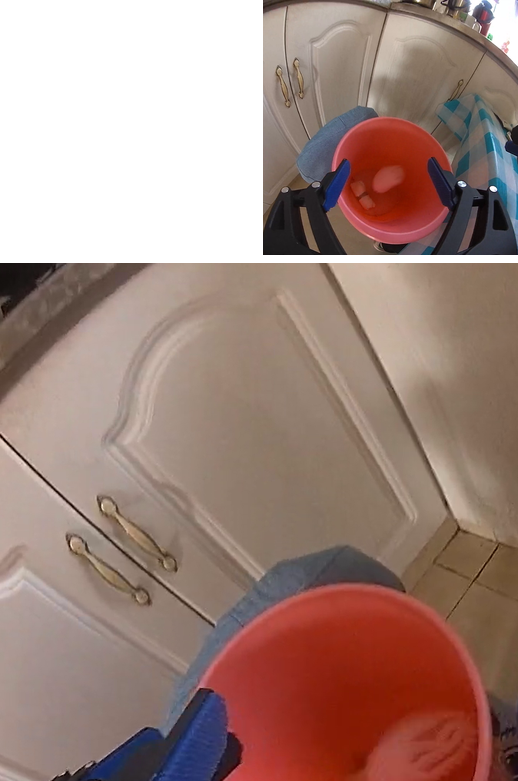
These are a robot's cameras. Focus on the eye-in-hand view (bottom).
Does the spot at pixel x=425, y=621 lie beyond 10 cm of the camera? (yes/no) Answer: Yes.
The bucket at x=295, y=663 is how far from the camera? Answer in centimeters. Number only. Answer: 35.6
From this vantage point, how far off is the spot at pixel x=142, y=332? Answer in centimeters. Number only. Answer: 46.5
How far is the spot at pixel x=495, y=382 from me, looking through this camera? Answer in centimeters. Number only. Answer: 48.1
